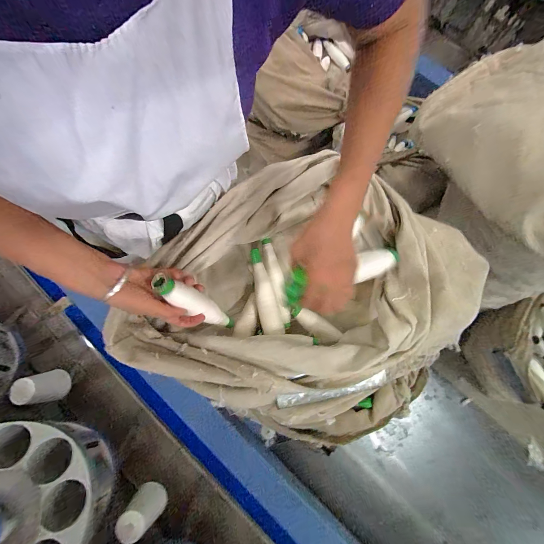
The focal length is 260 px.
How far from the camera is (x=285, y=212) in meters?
0.493

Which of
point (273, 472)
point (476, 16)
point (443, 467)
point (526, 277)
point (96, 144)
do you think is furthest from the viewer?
point (476, 16)

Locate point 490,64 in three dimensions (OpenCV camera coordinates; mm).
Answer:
(541, -514, 639)

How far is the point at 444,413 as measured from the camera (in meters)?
1.048

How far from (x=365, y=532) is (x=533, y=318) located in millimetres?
892

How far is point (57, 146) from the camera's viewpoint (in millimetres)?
174

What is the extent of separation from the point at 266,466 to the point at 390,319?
764 mm

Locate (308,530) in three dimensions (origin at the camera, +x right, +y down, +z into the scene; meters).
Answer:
(0.116, 0.820, 0.818)

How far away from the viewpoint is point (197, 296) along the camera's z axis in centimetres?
38.5

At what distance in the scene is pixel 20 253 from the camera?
0.262 metres

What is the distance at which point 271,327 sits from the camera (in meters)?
0.475

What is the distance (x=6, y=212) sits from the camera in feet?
0.852

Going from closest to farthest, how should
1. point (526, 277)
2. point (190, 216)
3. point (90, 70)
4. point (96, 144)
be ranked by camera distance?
point (90, 70) < point (96, 144) < point (190, 216) < point (526, 277)

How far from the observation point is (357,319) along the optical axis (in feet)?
1.764

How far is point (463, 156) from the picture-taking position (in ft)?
1.970

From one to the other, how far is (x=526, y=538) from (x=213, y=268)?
4.458 ft

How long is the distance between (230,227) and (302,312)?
21.8cm

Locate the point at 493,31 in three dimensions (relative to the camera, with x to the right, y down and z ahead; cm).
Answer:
(98.6, -107.2, 114.9)

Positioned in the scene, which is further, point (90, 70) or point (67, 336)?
point (67, 336)

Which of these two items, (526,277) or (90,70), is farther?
(526,277)

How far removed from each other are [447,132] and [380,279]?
0.430m

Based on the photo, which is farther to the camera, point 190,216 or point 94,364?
point 94,364

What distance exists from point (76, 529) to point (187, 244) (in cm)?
42.2
